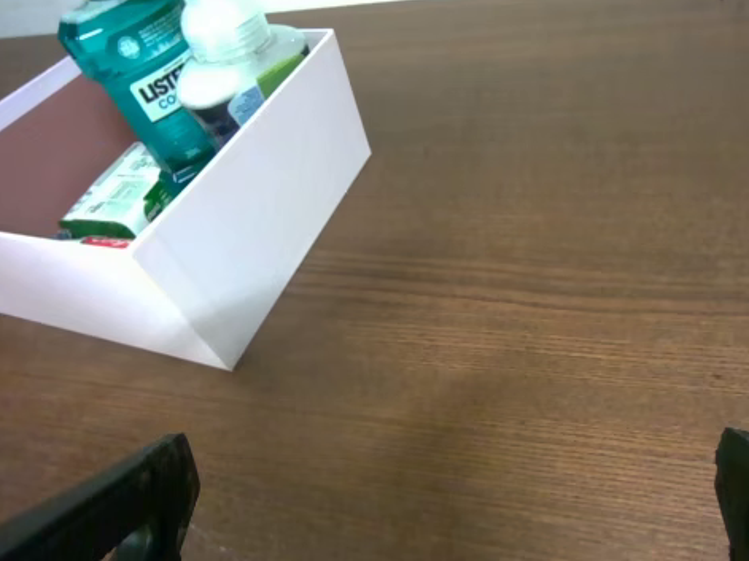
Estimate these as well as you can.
Prompt: My fingers vs the container @ (174, 296): how far apart, left to right? No need to be exact. Tell me briefly.
Response: Approximately 5 in left.

Prompt: Ignoring left-right and up-down, how far ahead of the fingers along the gripper's axis is the container @ (174, 296)? No need to be exact. Tell me briefly.
Response: I'd say 5 in.

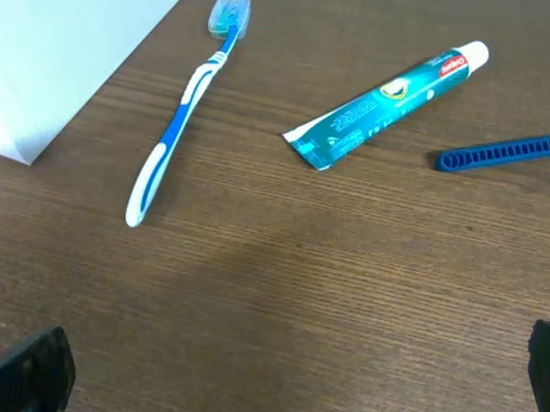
Prompt: My fingers vs the blue razor @ (480, 157): how far apart, left to right? No need to be exact. Tell me briefly.
Response: Approximately 4 in right.

Prompt: Ignoring left-right and up-down, how far ahead of the fingers along the gripper's axis is the blue razor @ (480, 157)? No need to be exact. Tell me briefly.
Response: I'd say 7 in.

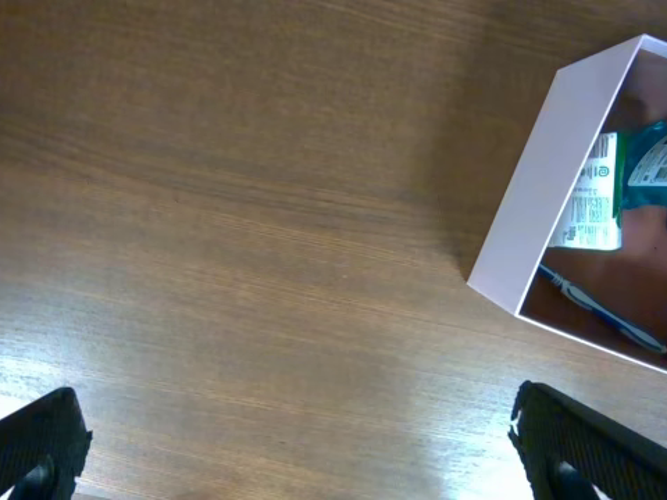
Prompt: My fingers vs the blue toothbrush: how far apart, left to right? No need to be exact. Tell me briefly.
Response: Approximately 9 in right.

Prompt: Ignoring left-right and up-down, how far ahead of the fingers along the gripper's axis is the blue toothbrush? No need to be exact. Tell me briefly.
Response: I'd say 10 in.

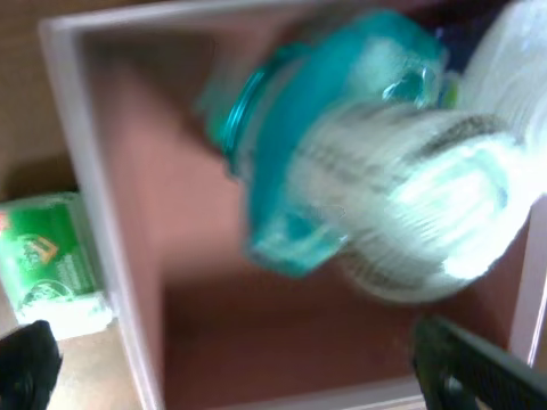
Prompt: My fingers vs the green soap packet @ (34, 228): how far apart, left to right? No need to be exact. Tell me briefly.
Response: Approximately 4 in left.

Prompt: Ignoring left-right and up-down, how far ahead of the fingers along the gripper's axis is the green soap packet? No need to be exact. Tell me briefly.
Response: I'd say 4 in.

